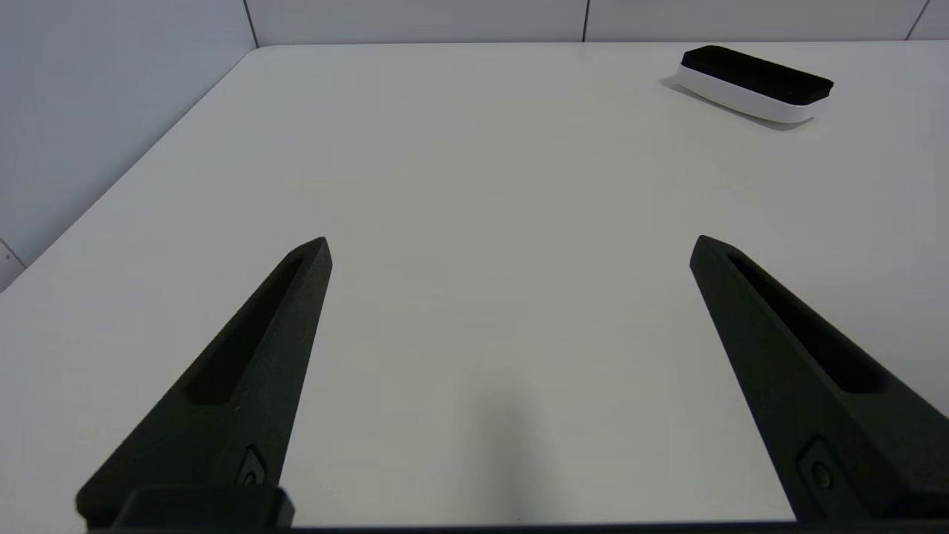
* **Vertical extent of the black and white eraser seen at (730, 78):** 3.1 cm
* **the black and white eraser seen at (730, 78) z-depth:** 43.0 cm
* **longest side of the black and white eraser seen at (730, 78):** 12.6 cm
